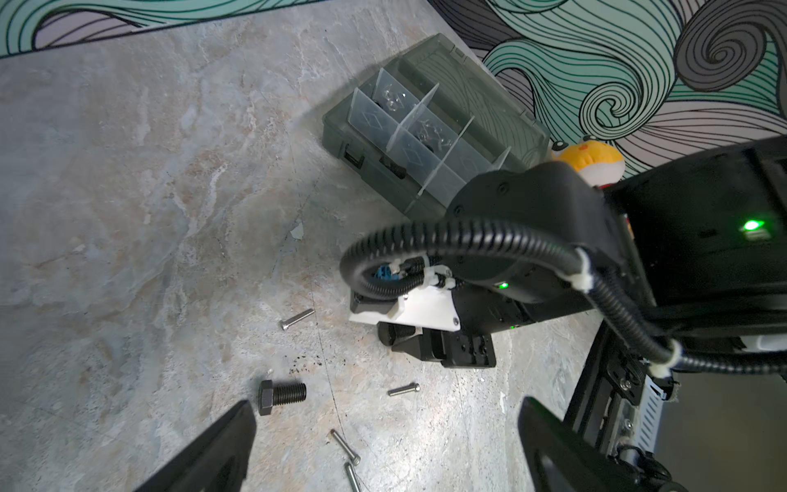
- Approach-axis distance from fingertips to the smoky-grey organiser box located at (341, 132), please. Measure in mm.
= 310
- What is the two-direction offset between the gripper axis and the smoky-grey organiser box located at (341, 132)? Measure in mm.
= left: 59, up: 55
